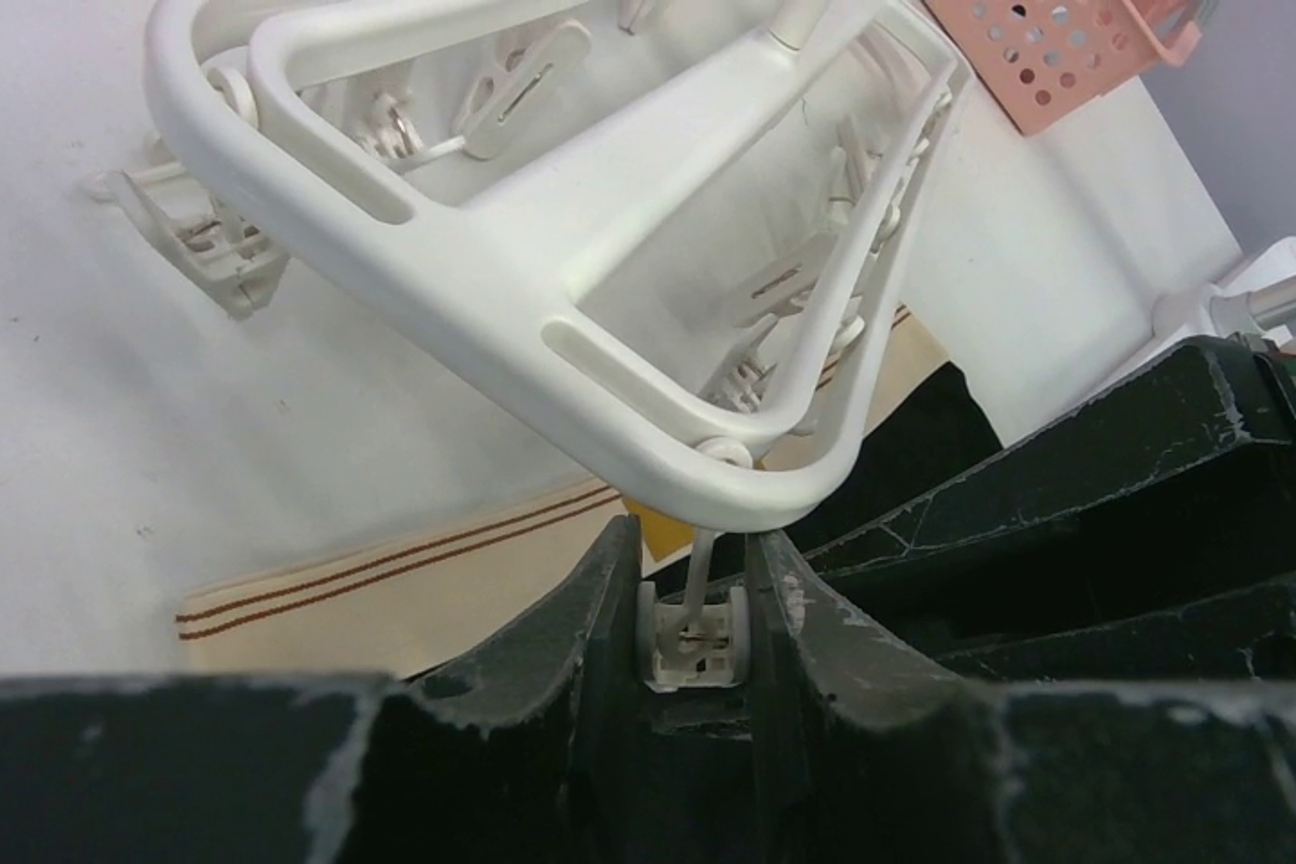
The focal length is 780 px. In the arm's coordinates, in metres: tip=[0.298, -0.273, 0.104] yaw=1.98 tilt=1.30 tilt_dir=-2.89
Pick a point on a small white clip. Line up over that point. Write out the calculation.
Small white clip: pixel (695, 639)
Going straight down, the gripper lands at: (695, 531)
Gap right in the image ≈ 0.000 m
Gap up in the image ≈ -0.020 m
Image right, in the arm's axes = (cos(yaw), sin(yaw)) = (cos(1.98), sin(1.98)) = (-0.398, 0.917)
Image up, in the arm's axes = (-sin(yaw), cos(yaw)) = (-0.917, -0.398)
Move = gap right * image right + gap up * image up = 0.000 * (-0.398, 0.917) + (-0.020) * (-0.917, -0.398) = (0.018, 0.008) m
Target = tip + move = (0.298, -0.273) + (0.018, 0.008) = (0.316, -0.265) m
Distance to move = sqrt(0.018^2 + 0.008^2) = 0.01970 m
Already lined up (within 0.02 m)? 0.01970 < 0.02, so yes
